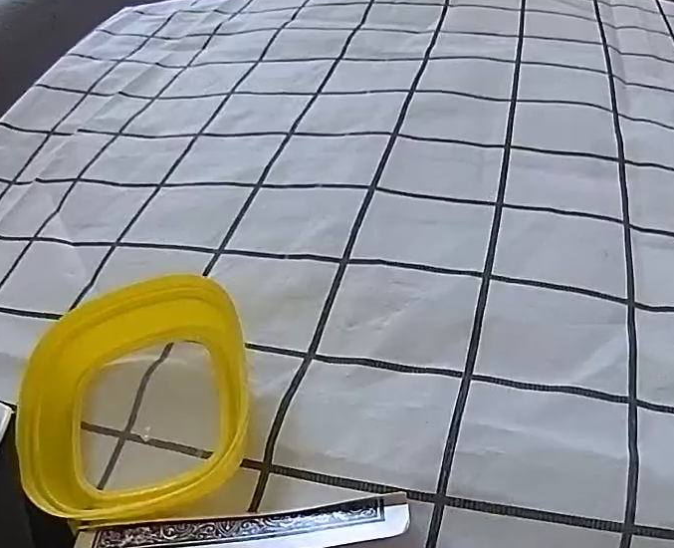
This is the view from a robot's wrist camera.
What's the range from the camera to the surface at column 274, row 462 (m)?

0.155

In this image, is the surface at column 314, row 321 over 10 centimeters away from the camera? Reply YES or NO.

YES.

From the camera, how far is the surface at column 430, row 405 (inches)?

6.3

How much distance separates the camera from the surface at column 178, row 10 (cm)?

40.9

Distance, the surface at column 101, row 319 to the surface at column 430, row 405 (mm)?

102

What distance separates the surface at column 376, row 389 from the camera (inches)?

6.5

